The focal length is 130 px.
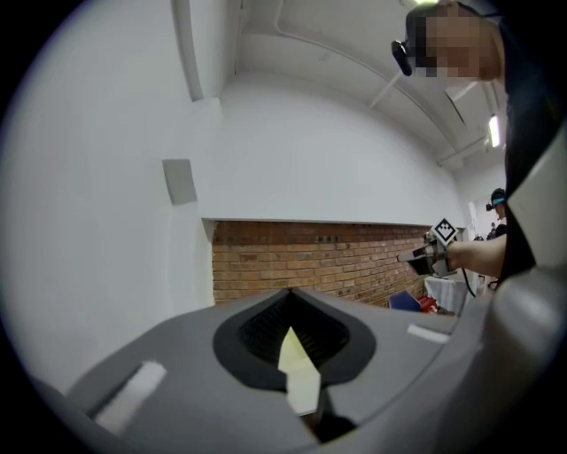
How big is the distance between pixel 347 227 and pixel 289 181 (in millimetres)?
590

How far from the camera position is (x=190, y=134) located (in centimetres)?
49.1

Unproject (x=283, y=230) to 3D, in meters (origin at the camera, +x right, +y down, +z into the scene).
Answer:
(-0.019, 0.038, 0.885)

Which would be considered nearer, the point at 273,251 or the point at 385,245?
the point at 273,251

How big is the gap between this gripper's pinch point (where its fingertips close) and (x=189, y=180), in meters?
0.675

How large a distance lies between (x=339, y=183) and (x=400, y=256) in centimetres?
67.3

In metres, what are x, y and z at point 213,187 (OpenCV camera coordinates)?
(-0.414, -0.210, 0.684)

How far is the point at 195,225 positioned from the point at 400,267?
172.4 centimetres

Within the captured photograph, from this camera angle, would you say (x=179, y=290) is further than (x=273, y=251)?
No

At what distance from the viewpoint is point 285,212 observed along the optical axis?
0.751m

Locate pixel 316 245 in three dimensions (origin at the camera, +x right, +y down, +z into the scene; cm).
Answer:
(21.2, 14.7, 91.8)

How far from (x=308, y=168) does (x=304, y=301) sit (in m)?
0.878

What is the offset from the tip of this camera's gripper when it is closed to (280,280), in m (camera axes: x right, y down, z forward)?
(-0.049, 0.312, 0.709)

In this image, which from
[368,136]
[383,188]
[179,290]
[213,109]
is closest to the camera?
[179,290]

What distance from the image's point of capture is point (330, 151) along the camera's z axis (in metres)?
0.911

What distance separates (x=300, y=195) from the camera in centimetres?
78.9

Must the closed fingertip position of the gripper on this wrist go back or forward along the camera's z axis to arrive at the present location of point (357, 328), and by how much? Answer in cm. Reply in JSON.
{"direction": "back", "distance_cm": 6.1}

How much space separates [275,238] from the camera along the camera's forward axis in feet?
2.833

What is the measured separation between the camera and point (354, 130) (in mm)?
1044

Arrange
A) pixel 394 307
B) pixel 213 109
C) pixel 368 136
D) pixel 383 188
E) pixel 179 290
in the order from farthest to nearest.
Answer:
pixel 368 136
pixel 383 188
pixel 394 307
pixel 213 109
pixel 179 290

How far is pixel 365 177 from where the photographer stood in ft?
3.104

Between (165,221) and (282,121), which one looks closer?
(165,221)

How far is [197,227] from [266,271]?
483mm

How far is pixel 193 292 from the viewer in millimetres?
526

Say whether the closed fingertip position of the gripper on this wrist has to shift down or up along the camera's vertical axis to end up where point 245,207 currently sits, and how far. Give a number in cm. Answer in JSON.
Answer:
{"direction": "up", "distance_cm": 14.9}

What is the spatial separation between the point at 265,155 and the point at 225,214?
0.445m

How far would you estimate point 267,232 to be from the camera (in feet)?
2.822
